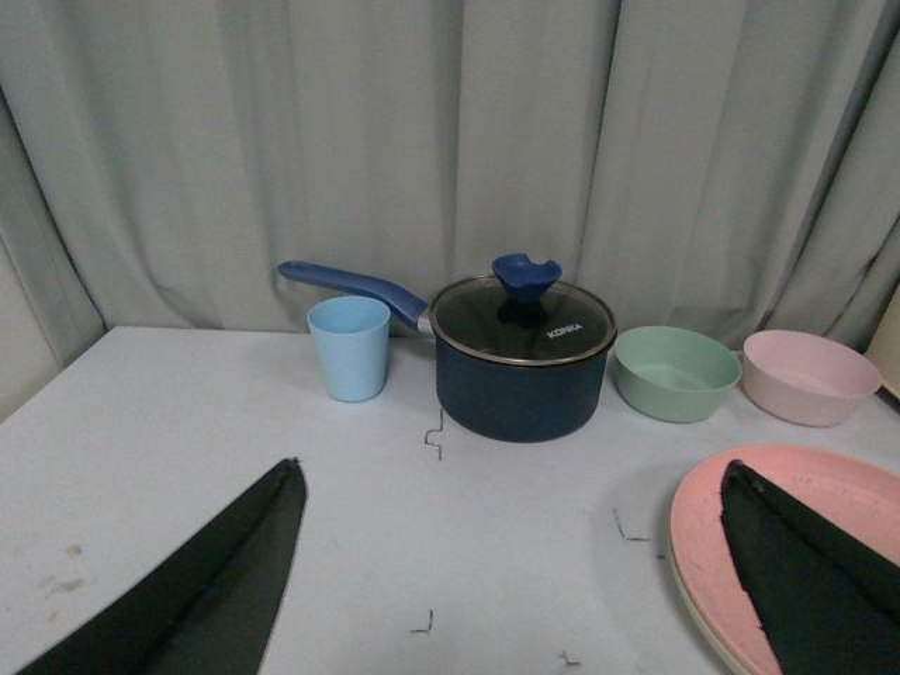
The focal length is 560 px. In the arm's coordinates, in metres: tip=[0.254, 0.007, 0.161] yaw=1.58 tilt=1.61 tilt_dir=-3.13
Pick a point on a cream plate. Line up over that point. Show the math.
Cream plate: pixel (685, 602)
Spot straight below the gripper: below the image
Offset right in the image ≈ 0.156 m
Offset up in the image ≈ 0.167 m
Image right, in the arm's axes = (cos(yaw), sin(yaw)) = (cos(1.58), sin(1.58)) = (-0.009, 1.000)
Image up, in the arm's axes = (-sin(yaw), cos(yaw)) = (-1.000, -0.009)
Move = offset right * image right + offset up * image up = 0.156 * (-0.009, 1.000) + 0.167 * (-1.000, -0.009) = (-0.168, 0.154) m
Goal = tip + move = (0.254, 0.007) + (-0.168, 0.154) = (0.086, 0.161) m
Length of the move = sqrt((-0.168)^2 + 0.154^2) = 0.228 m
Already lined up (within 0.02 m)? 0.228 >= 0.02, so no
